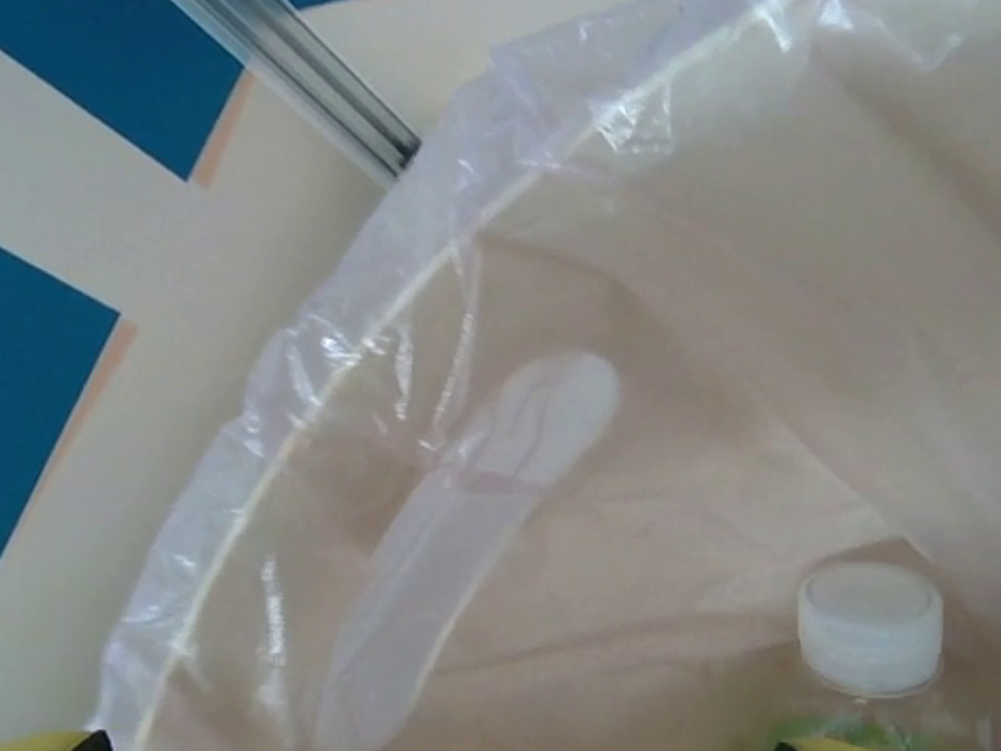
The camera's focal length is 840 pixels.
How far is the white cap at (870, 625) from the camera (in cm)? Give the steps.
Physical size ≈ 3.3 cm
Edges: (870, 564), (870, 694)
Size in the image = 694 - 564 = 130 px
Distance = focal length · physical size / size in the image = 840 · 3.3 / 130 = 21.3 cm
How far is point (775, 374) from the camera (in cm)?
15.4
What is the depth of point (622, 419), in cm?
15.5
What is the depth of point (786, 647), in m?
0.22
